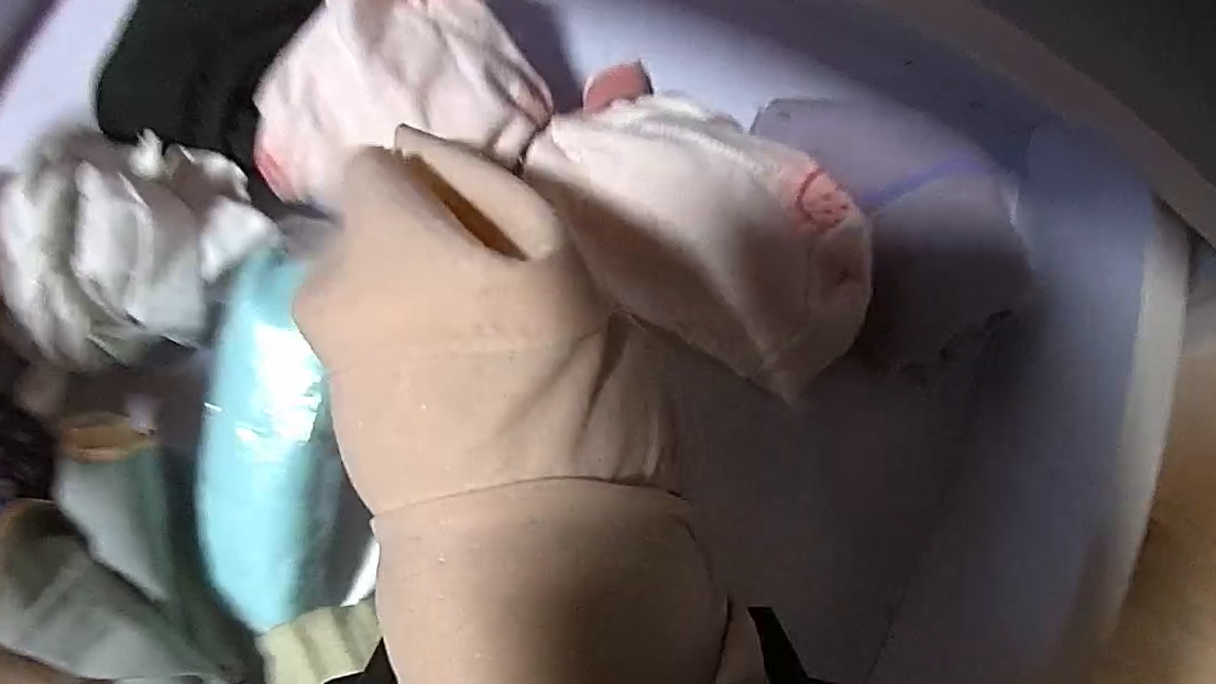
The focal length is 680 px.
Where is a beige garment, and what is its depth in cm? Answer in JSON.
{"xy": [578, 672], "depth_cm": 8.3}
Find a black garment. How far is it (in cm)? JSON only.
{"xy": [187, 65], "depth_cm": 16.0}
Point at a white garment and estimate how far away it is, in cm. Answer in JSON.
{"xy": [107, 245], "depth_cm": 15.2}
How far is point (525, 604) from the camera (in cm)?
8.2
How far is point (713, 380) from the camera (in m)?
0.20
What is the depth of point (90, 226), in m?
0.15
